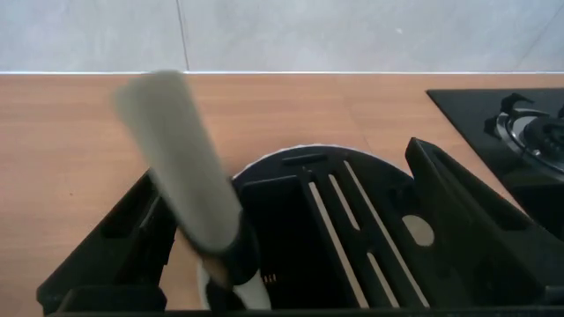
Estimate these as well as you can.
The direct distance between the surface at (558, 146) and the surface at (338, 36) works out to 17.5 in.
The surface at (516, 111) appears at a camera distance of 23.2 in.
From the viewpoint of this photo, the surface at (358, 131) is 19.8 in away.
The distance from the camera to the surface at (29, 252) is 11.9 in.
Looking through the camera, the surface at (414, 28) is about 23.4 in away.
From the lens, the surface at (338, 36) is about 23.0 in away.
